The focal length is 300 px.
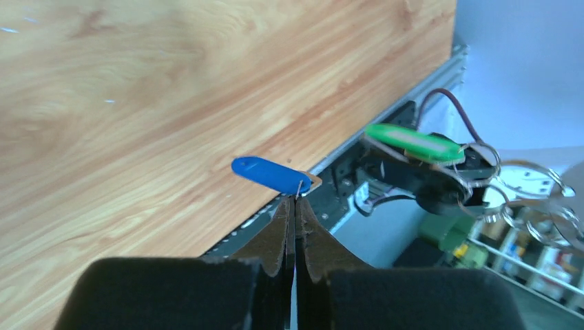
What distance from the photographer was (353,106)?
374 millimetres

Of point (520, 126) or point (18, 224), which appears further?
point (520, 126)

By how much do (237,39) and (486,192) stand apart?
1.022 feet

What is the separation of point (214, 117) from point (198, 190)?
0.211 feet

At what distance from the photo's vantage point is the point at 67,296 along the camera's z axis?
209 millimetres

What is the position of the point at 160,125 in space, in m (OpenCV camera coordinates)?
(-0.099, -0.031, 0.214)

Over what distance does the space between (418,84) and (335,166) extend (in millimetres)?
220

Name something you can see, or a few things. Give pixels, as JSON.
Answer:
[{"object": "blue key", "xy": [270, 174]}]

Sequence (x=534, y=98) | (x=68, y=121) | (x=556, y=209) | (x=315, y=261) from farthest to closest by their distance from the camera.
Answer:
(x=534, y=98)
(x=556, y=209)
(x=68, y=121)
(x=315, y=261)

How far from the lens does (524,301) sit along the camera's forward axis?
3.308 metres

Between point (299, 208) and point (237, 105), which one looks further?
point (237, 105)

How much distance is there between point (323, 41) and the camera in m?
0.299

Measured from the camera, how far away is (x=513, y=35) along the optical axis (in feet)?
1.654

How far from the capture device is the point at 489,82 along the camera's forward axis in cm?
57.1

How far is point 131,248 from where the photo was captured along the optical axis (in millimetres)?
231

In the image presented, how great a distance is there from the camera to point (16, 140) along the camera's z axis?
16.2cm

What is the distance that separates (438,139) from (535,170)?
0.110 metres

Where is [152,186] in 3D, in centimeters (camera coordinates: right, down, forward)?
(-11.1, 1.4, 22.6)
